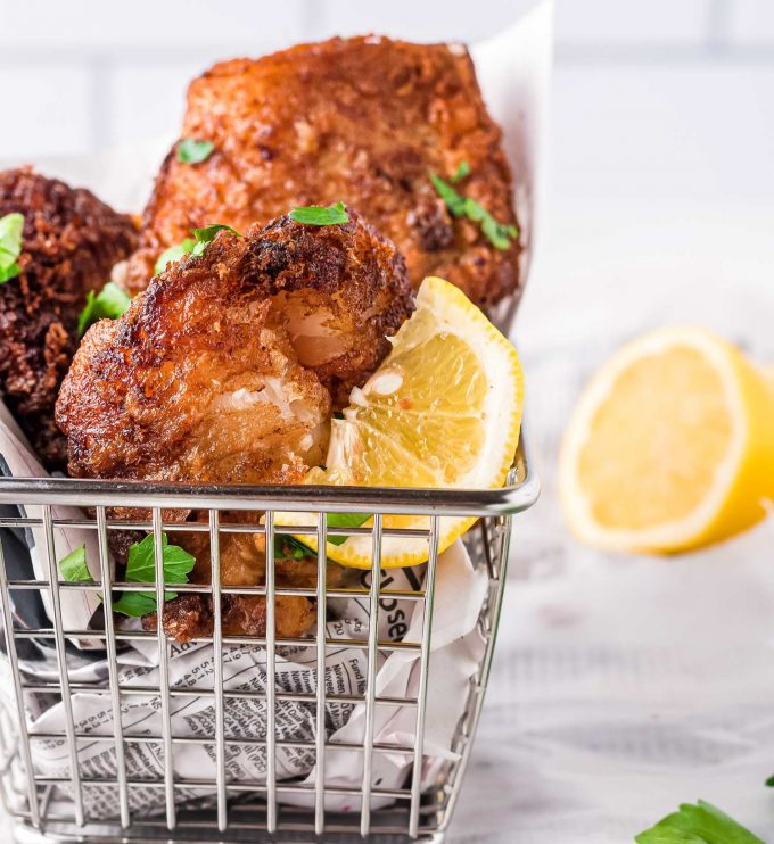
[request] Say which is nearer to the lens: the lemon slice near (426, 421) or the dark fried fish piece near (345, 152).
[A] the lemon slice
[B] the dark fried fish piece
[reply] A
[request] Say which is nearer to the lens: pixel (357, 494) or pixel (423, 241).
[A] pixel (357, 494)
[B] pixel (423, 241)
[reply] A
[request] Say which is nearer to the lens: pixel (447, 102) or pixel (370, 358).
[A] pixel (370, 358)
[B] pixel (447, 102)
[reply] A
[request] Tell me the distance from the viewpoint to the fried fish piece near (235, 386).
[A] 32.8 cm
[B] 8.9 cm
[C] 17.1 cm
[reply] A
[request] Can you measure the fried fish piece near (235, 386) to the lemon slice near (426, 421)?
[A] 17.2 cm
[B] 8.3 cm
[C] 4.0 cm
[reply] C
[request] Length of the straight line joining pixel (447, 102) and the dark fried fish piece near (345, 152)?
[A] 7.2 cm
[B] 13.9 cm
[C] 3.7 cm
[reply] C
